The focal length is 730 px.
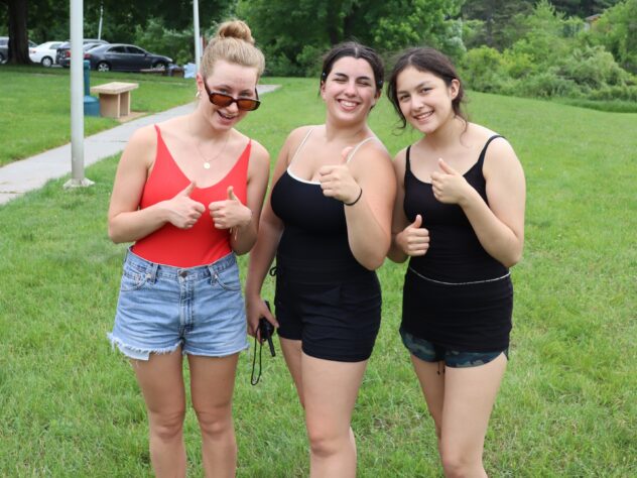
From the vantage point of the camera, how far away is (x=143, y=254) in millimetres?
2492

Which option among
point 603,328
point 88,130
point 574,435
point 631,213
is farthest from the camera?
point 88,130

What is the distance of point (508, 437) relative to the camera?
11.6 ft

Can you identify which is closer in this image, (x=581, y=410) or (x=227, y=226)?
(x=227, y=226)

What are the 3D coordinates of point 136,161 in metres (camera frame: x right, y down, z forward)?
(-0.61, -0.26, 2.44)

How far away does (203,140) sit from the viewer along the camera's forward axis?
2.54m

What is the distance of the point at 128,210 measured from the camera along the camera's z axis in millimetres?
2482

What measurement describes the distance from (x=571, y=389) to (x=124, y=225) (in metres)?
2.72

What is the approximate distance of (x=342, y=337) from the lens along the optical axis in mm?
2463

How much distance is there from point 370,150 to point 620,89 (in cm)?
3891

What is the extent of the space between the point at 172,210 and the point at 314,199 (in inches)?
18.3

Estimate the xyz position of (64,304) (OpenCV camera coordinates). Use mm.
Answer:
(-1738, 444, 4984)

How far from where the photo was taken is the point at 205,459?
108 inches

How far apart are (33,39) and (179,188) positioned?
5642 centimetres

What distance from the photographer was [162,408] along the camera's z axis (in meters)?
2.59

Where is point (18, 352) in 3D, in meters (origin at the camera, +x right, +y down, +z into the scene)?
(-1.74, 0.66, 4.25)

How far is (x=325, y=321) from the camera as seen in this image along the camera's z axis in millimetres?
2473

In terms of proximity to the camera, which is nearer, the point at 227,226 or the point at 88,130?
the point at 227,226

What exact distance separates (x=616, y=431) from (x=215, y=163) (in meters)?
2.42

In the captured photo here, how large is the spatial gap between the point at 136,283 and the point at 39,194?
6198 millimetres

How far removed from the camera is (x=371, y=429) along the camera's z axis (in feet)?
11.9

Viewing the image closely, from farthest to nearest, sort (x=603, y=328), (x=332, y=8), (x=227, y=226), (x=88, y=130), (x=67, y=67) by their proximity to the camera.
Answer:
(x=332, y=8)
(x=67, y=67)
(x=88, y=130)
(x=603, y=328)
(x=227, y=226)

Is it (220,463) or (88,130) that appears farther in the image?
(88,130)
